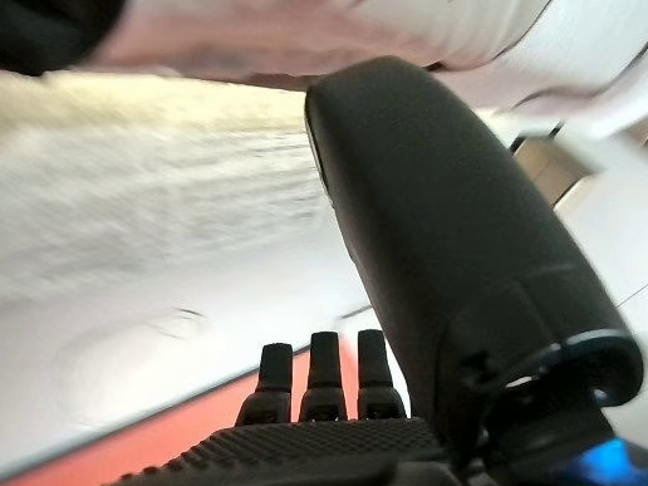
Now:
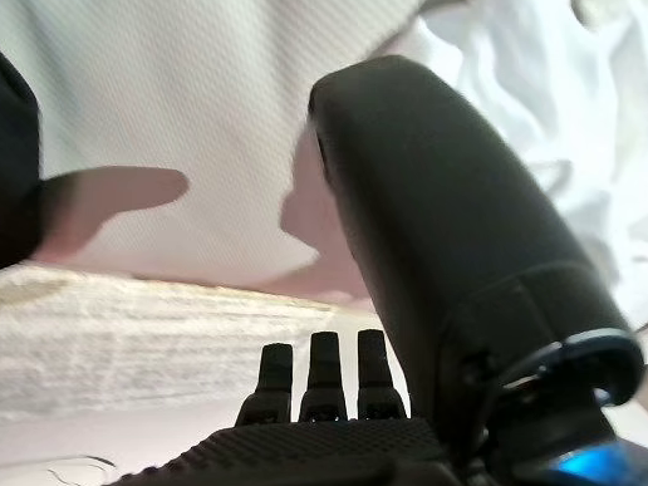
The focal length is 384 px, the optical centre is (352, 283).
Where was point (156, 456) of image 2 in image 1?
[233, 304]
